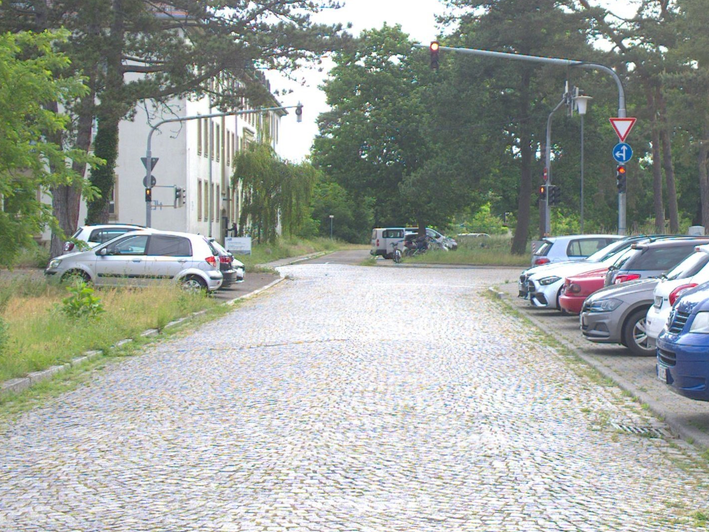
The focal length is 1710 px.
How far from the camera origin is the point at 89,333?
22.3m

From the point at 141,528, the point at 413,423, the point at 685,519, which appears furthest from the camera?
the point at 413,423

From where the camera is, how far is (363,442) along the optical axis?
12573 millimetres

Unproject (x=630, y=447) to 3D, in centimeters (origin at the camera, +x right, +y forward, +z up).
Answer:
(211, 1300, -138)

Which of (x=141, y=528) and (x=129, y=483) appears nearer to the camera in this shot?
(x=141, y=528)

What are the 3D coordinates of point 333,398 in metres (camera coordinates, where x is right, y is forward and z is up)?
(-0.20, 15.74, -1.21)

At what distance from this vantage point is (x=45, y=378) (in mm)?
17516

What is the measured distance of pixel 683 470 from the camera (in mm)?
11820

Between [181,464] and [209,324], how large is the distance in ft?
58.6

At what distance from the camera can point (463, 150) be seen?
79.4 metres

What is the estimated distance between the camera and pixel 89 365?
1964cm

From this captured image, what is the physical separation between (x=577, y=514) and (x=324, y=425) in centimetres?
415

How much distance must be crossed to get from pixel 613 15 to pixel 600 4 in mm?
4284

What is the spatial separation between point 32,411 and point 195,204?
202 ft

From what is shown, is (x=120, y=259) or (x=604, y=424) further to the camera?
(x=120, y=259)

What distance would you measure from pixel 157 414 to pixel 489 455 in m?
3.69

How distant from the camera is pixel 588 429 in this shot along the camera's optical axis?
551 inches

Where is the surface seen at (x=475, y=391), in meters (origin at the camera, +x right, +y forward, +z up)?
(1.16, 16.48, -1.20)

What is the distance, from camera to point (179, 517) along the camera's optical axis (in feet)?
30.4

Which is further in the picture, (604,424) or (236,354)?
(236,354)

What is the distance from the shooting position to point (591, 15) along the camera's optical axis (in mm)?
75922

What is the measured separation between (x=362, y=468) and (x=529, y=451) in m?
1.82

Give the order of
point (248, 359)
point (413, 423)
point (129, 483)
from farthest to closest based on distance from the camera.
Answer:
point (248, 359)
point (413, 423)
point (129, 483)
